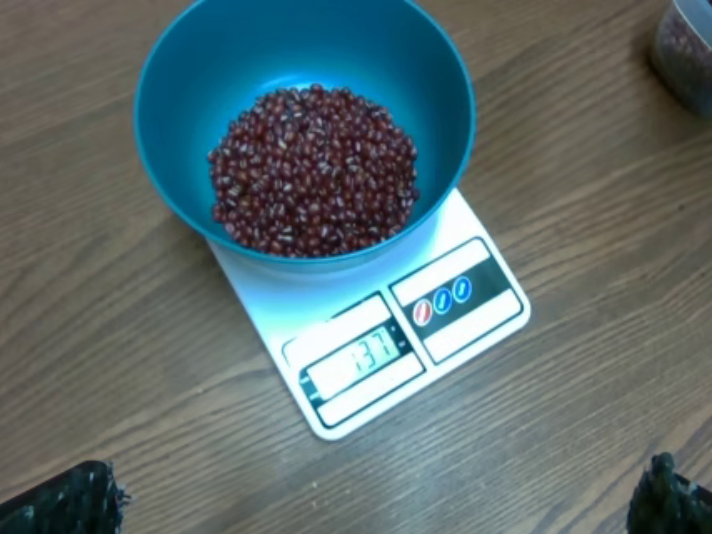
- Is the display at pixel <356, 354> rightward of where the gripper currently is?
- No.
- What's the z-distance of the display at pixel <356, 354> from the camera? In millimetres, please.
- The display at pixel <356, 354> sits about 318 mm away.
